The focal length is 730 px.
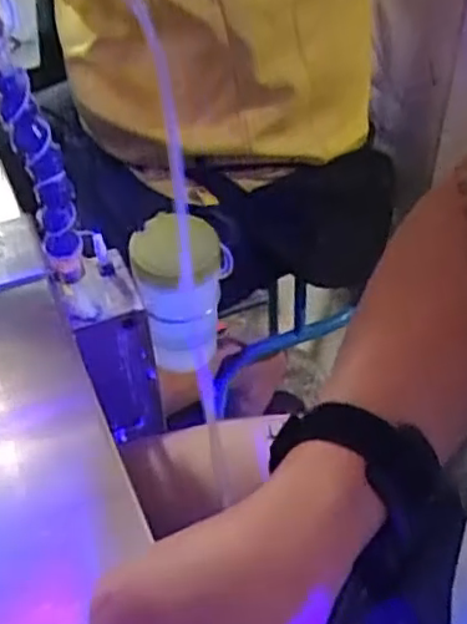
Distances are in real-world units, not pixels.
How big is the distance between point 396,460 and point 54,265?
329 mm

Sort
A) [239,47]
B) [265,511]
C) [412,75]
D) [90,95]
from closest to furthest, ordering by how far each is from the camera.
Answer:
1. [265,511]
2. [239,47]
3. [90,95]
4. [412,75]

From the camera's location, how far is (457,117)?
3.042 ft

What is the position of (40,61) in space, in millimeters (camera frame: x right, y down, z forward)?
(-295, -379, 1141)

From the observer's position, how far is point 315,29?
748mm

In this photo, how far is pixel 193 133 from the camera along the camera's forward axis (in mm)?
753

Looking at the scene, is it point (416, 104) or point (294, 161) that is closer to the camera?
point (294, 161)

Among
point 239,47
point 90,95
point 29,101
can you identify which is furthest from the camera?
point 90,95

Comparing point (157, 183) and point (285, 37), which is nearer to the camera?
point (285, 37)

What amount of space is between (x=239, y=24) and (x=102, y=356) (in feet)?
1.08

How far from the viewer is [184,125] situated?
763mm

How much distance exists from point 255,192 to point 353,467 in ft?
1.78

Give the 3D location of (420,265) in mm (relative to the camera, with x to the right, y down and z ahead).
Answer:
(88, -21, 354)

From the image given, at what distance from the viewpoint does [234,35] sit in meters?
0.69

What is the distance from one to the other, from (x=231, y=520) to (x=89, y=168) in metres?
0.70

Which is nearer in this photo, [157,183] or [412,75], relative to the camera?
[157,183]

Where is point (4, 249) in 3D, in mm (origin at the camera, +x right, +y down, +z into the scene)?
(-175, -47, 559)

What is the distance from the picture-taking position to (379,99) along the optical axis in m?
1.02

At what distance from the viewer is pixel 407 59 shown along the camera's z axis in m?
0.99

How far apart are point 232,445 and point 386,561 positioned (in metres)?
0.26

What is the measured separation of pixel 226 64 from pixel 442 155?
372 millimetres

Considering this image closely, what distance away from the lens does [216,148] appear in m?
0.77

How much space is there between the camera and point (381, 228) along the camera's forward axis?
0.81 m
